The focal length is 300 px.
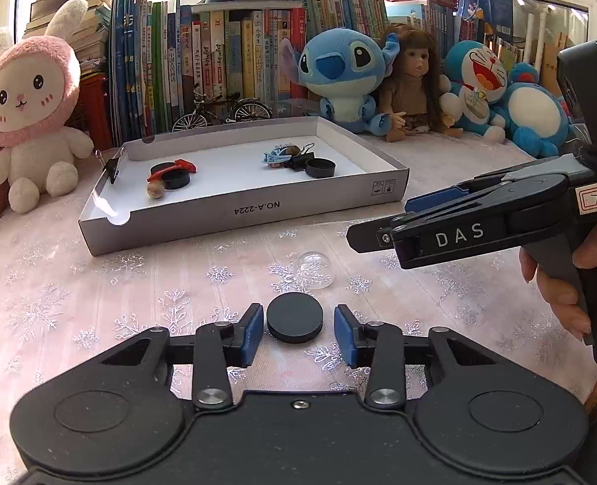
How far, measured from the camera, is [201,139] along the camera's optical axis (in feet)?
1.29

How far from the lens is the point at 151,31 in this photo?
35.7cm

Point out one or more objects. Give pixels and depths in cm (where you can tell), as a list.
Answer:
- pink rabbit plush (29, 116)
- black round disc (295, 321): 15.9 cm
- clear glass dome (315, 272)
- white cardboard tray (243, 211): 23.2 cm

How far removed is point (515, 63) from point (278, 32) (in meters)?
0.68

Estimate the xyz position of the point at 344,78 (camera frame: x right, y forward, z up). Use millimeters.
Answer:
(71, 406, 254)

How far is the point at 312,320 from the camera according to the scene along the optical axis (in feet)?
0.53

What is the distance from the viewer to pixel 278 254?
218 millimetres

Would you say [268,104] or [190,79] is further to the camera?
[268,104]

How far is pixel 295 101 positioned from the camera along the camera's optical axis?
51.3 cm

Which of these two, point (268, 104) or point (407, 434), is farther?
point (268, 104)

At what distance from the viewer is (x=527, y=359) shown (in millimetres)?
140

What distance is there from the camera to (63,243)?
21.5 centimetres

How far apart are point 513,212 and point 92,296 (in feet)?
0.82

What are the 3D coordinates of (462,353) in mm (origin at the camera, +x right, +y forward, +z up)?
(53, 80, -36)

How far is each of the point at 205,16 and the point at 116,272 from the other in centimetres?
46.5

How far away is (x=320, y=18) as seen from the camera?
19.11 inches

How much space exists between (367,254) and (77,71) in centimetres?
42.8

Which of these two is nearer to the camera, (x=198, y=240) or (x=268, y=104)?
(x=198, y=240)
